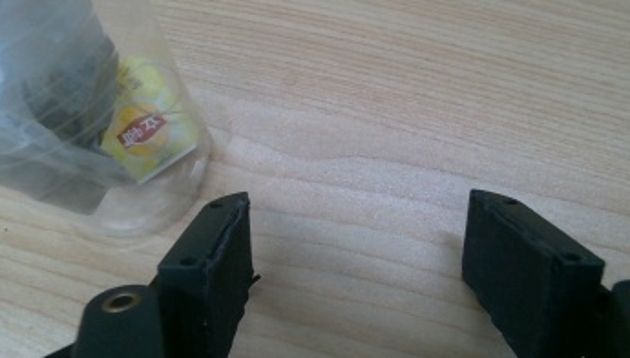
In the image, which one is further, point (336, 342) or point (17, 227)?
point (17, 227)

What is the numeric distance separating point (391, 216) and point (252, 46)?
83mm

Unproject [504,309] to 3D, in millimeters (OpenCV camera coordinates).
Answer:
(38, 26, 77)

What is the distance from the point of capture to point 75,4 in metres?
0.091

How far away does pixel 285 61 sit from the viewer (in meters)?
0.147

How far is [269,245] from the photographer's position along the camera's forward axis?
0.385ft

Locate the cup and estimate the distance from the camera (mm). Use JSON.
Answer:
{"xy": [57, 92], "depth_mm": 84}

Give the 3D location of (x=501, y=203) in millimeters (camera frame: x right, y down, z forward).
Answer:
(40, 5, 84)

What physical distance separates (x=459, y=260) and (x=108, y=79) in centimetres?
10.6

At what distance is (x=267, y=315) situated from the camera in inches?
4.28

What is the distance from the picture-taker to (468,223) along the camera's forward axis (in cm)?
9.1

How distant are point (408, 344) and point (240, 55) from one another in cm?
11.4

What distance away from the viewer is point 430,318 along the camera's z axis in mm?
105

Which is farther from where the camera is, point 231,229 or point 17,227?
point 17,227

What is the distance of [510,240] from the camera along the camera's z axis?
75 millimetres

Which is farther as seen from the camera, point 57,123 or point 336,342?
point 336,342

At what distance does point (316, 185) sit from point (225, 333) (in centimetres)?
6.0

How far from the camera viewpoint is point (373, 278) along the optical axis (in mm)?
111
